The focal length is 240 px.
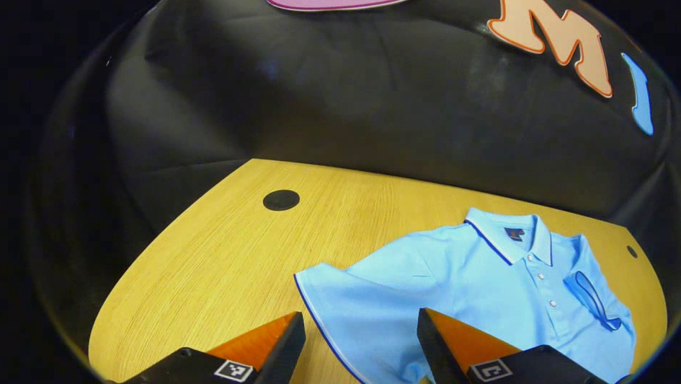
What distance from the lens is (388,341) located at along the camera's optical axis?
0.14 meters

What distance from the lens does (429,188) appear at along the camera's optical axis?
1.223 feet

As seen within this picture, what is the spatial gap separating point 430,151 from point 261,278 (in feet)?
1.07

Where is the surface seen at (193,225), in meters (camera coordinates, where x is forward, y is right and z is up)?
(0.264, -0.200, -0.044)

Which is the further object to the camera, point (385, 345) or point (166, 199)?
point (166, 199)

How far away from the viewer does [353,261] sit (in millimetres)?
222

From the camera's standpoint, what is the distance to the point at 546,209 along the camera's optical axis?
0.34 m

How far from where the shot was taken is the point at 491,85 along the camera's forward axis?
266mm

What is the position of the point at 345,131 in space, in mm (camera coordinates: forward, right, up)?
(370, 7, 113)

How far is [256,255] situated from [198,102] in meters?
0.36

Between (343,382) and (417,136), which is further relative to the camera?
(417,136)

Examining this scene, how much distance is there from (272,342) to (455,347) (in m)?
0.09

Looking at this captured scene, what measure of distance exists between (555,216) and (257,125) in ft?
2.05

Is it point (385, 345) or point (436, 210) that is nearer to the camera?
point (385, 345)

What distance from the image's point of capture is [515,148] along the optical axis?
1.024 feet

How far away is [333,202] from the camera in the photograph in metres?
0.32

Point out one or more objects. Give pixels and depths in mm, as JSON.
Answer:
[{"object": "shirt", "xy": [480, 284], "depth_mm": 194}, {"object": "table", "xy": [228, 270], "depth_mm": 203}]

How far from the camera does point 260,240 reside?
24.6 centimetres
